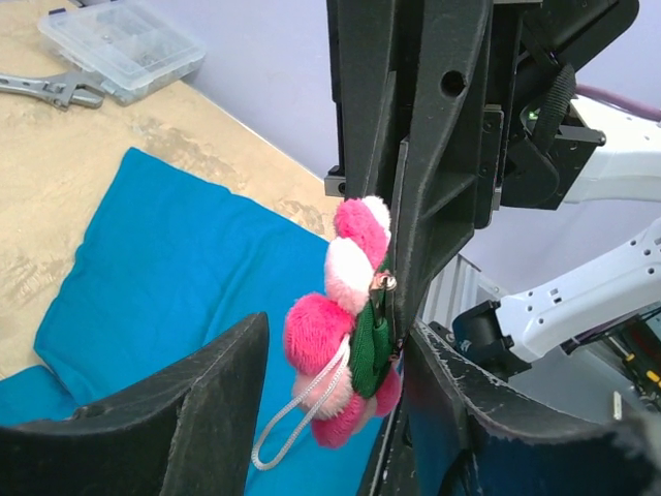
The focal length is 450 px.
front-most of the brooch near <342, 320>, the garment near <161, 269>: brooch
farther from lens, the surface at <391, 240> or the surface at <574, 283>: surface at <574, 283>
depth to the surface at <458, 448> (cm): 6.8
